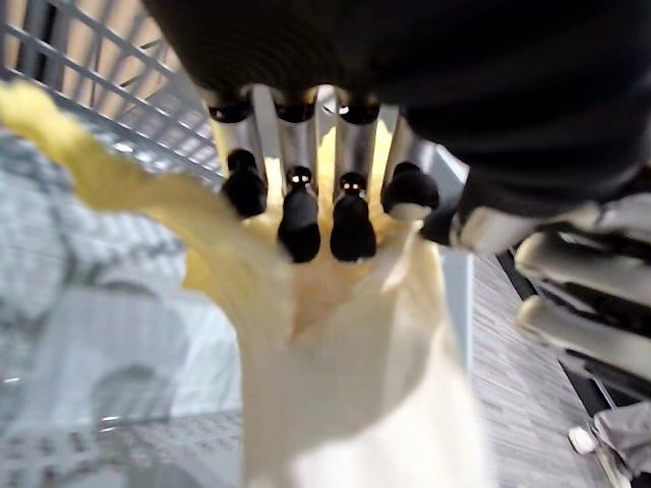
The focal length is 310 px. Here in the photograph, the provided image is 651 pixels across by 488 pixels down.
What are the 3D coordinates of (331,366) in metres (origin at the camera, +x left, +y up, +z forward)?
(0.001, -0.037, 0.100)

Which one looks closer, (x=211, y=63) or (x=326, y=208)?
(x=211, y=63)

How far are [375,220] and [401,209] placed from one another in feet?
0.084

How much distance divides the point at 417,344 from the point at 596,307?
0.197ft

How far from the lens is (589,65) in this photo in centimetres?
4.2

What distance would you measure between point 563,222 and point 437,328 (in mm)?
51

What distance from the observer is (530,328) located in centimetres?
10.8

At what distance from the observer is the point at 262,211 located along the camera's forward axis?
0.320 ft

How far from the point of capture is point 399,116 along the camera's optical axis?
9.1 centimetres

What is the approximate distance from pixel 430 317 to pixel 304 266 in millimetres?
49

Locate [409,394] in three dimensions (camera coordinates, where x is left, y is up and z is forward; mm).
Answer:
(-25, -48, 104)

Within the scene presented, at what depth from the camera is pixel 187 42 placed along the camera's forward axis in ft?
0.192

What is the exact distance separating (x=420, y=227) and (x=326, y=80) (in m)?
0.070

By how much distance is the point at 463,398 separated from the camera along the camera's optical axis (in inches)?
4.44

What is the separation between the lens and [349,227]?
98 millimetres

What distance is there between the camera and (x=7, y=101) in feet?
0.374

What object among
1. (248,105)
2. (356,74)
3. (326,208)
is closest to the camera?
(356,74)

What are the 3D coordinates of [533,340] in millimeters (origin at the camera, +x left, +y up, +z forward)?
(-73, -32, 113)

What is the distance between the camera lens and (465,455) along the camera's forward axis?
109mm

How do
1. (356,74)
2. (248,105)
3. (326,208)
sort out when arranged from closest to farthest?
(356,74) → (248,105) → (326,208)

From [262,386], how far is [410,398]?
0.161 ft

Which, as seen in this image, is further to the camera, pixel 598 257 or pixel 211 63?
pixel 598 257
